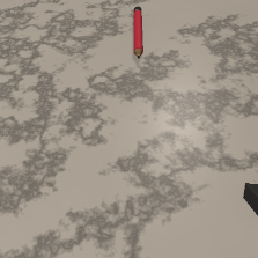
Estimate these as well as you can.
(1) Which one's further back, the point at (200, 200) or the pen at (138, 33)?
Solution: pen at (138, 33)
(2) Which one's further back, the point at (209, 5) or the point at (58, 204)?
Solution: point at (209, 5)
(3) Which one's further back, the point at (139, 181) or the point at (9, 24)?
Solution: point at (9, 24)
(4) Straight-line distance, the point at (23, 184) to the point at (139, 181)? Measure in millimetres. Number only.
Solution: 89
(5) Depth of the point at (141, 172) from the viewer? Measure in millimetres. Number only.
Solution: 247
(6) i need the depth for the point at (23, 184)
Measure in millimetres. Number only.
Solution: 239
